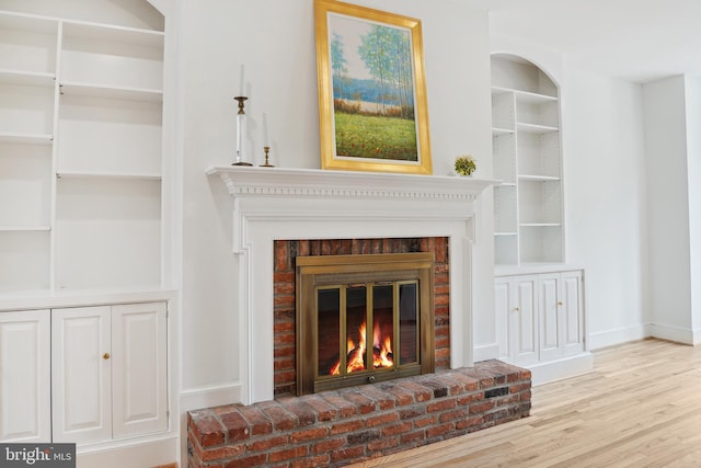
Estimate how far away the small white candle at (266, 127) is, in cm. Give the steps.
Endpoints: (264, 112), (266, 146)
Actual size ≈ 19.3 cm
Size in pixels = √((266 - 264)² + (146 - 112)²) = 34 px
Focal length ≈ 490 px
Distance = focal length × actual size / size in pixels = 490 × 19.3 / 34 = 278.1 cm
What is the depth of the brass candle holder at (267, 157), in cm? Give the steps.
Endpoints: (267, 145), (267, 167)
Actual size ≈ 12.1 cm
Size in pixels = 167 - 145 = 22 px
Distance = focal length × actual size / size in pixels = 490 × 12.1 / 22 = 269.5 cm
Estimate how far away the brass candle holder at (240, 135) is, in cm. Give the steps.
Endpoints: (242, 95), (242, 166)
Actual size ≈ 37.8 cm
Size in pixels = 166 - 95 = 71 px
Distance = focal length × actual size / size in pixels = 490 × 37.8 / 71 = 260.9 cm
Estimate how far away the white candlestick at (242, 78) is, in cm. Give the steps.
Endpoints: (241, 64), (242, 96)
Actual size ≈ 17.1 cm
Size in pixels = √((242 - 241)² + (96 - 64)²) = 32 px
Distance = focal length × actual size / size in pixels = 490 × 17.1 / 32 = 261.8 cm
